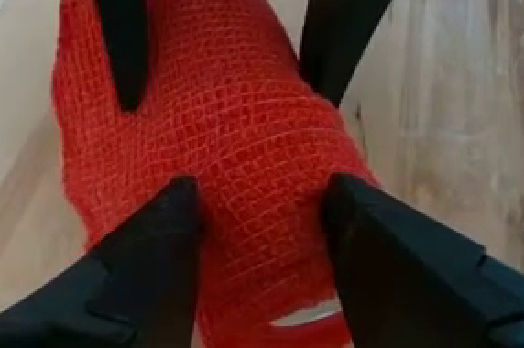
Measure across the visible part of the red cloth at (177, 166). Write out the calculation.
Actual span ≈ 5.8 cm
Endpoints: (82, 217), (314, 94)
Span in pixels = √((314 - 82)² + (217 - 94)²) = 263 px
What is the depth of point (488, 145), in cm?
16.7
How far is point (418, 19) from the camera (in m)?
0.201
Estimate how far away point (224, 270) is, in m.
0.108
